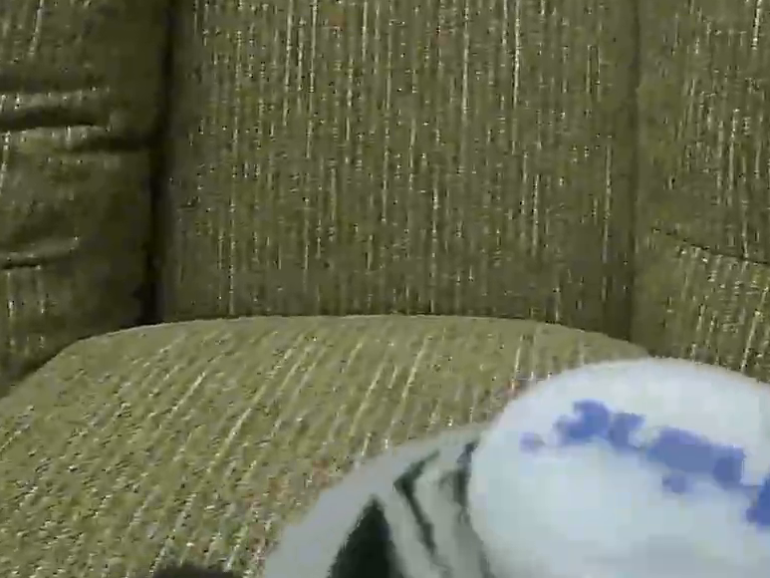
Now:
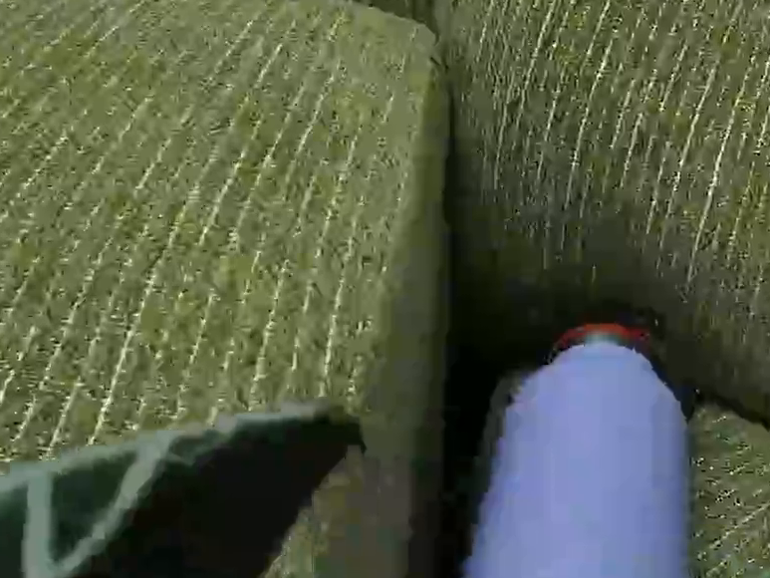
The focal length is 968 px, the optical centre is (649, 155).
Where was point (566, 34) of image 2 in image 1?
[768, 346]
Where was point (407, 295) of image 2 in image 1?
out of view
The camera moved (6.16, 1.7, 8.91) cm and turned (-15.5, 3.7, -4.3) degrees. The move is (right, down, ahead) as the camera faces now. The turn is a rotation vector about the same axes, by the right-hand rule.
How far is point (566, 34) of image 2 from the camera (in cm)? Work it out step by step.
Same point in image 1: (768, 346)
Lens distortion: small
With the camera's turn undone = (768, 346) rotated by (15.5, -3.7, 4.3) degrees = (699, 87)
Disparity in x = 699 − 566 = 133 px
Pixels from centre = 699 − 649 = 50 px
Depth = (focal length × move right − pixels from centre × move ahead) / disparity = (968 × 6.16 − 50 × 8.91) / 133 = (5962.88 − 445.5) / 133 = 5517.38 / 133 = 41.5 cm
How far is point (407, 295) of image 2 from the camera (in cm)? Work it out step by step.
Same point in image 1: out of view, so can't triangulate
Depth by eye ≈ 29.2 cm
